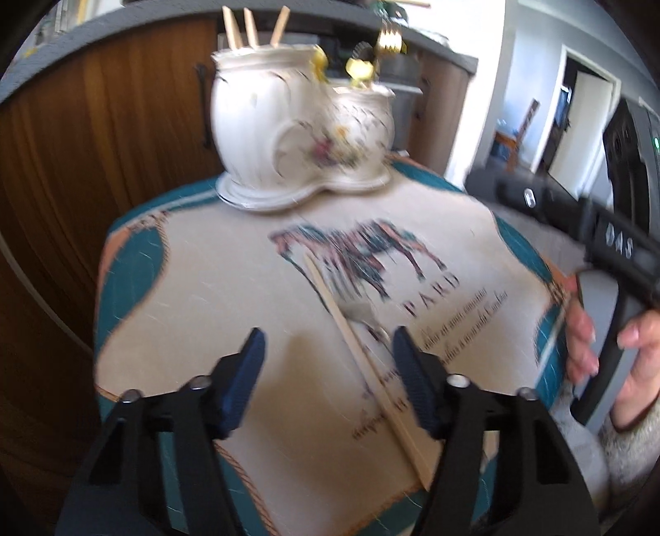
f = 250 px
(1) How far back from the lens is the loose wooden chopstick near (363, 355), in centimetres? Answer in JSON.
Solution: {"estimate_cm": 14}
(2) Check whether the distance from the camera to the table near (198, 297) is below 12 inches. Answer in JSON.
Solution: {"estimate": true}
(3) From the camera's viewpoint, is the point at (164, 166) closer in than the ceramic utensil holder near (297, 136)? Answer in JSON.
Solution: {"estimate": false}
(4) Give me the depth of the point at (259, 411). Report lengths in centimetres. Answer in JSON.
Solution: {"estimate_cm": 12}
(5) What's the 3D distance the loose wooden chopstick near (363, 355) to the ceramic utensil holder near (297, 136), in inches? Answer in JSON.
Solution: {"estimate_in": 6}
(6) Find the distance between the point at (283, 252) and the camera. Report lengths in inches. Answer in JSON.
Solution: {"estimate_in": 8}
